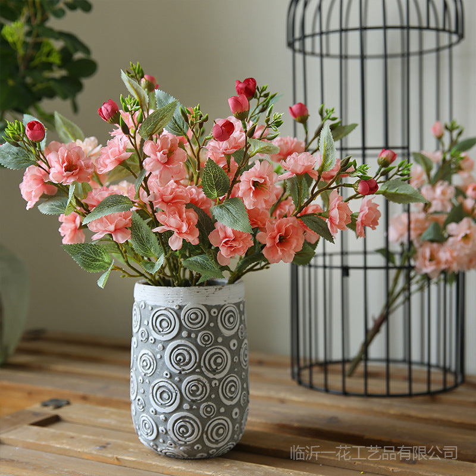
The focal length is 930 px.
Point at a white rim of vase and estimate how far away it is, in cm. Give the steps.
Location: (190, 294)
Opposite edges: (134, 295), (243, 293)
Span in pixels = √((243 − 134)² + (295 − 293)²) = 109 px
True span ≈ 11.3 cm
Depth = focal length × true span ÷ span in pixels = 930 × 11.3 ÷ 109 = 96.4 cm
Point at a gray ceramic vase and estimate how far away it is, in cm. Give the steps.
Location: (190, 369)
Opposite edges: (188, 288), (191, 458)
Span in pixels = √((191 − 188)² + (458 − 288)²) = 170 px
True span ≈ 17.6 cm
Depth = focal length × true span ÷ span in pixels = 930 × 17.6 ÷ 170 = 96.3 cm
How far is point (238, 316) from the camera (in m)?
0.98
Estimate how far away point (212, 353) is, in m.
0.95
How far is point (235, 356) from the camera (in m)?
0.97
